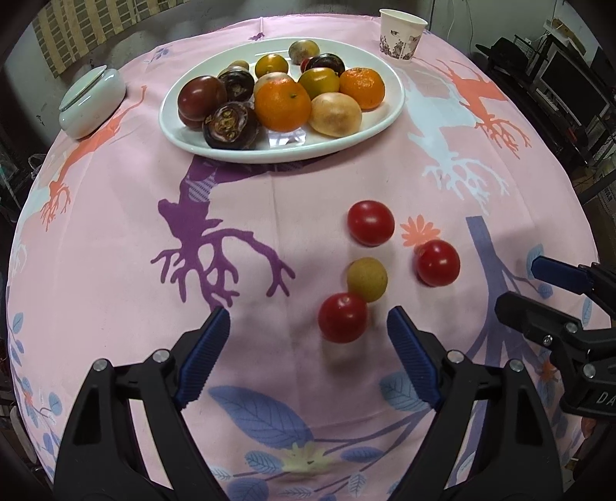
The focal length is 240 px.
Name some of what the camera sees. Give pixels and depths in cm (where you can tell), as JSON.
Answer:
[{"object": "white lidded jar", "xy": [92, 102]}, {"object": "small tan fruit", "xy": [367, 279], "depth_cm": 13.2}, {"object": "paper cup", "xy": [402, 34]}, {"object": "pink patterned tablecloth", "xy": [115, 231], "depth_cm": 16.3}, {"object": "white oval plate", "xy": [389, 115], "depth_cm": 16.7}]

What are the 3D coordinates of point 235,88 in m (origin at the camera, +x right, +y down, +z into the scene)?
(-0.072, -0.155, 0.189)

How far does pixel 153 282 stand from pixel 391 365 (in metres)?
0.18

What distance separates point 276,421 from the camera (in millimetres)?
118

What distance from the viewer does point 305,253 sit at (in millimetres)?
157

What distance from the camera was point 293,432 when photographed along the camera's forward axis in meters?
0.11

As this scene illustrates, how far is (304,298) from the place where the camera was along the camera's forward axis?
147mm

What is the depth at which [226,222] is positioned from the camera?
0.538 ft

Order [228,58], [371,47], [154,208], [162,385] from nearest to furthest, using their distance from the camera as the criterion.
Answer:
[162,385] → [154,208] → [228,58] → [371,47]

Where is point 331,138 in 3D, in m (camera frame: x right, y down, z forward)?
(0.020, -0.091, 0.186)

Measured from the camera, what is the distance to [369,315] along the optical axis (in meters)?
0.14

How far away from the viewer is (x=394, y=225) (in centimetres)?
15.0

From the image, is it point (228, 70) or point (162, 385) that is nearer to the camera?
point (162, 385)

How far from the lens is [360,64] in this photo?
0.757ft

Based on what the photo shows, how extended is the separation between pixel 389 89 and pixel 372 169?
109mm

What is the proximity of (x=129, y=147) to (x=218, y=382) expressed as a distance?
264 mm

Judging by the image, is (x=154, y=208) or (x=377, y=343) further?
(x=154, y=208)

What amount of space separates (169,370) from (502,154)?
346 millimetres
